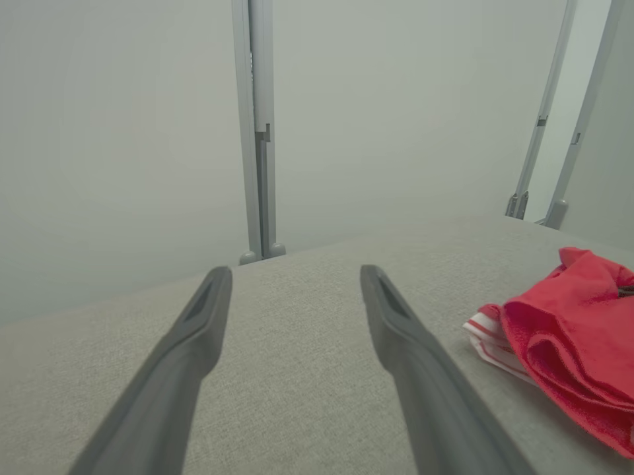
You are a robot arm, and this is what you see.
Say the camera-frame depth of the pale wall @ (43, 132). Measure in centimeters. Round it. Roughly 44 cm.
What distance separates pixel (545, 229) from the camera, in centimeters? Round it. Roughly 52 cm.
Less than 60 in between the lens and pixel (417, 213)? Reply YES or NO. YES
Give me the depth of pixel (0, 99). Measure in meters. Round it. Approximately 0.40 m.
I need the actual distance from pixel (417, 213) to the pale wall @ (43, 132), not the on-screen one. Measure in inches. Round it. Straight line: 34 in.
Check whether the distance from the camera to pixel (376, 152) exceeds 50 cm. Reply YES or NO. YES
